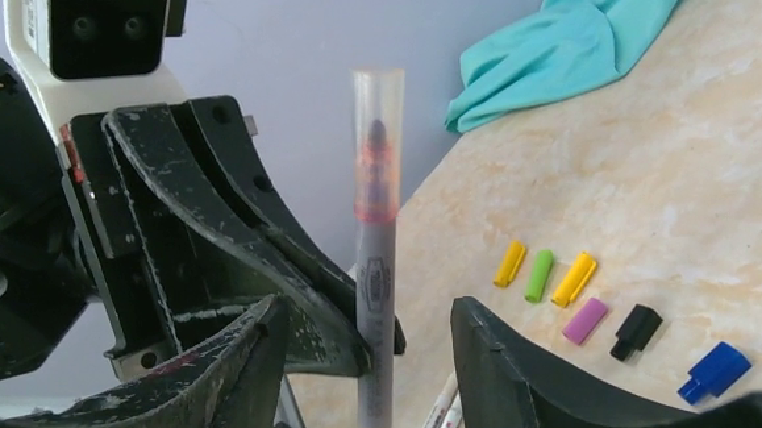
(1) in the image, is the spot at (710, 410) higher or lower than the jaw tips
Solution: Lower.
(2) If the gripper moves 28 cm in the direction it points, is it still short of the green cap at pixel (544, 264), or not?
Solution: No.
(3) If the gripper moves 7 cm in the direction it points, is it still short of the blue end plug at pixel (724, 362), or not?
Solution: No.
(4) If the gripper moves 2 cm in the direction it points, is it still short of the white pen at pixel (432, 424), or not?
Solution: Yes.
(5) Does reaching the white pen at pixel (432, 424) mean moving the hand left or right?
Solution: Right.
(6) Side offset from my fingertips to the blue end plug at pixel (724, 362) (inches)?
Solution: Right by 6 in.
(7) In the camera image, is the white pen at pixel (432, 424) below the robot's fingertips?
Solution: Yes.
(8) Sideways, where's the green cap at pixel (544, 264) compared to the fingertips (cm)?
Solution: Right by 12 cm.
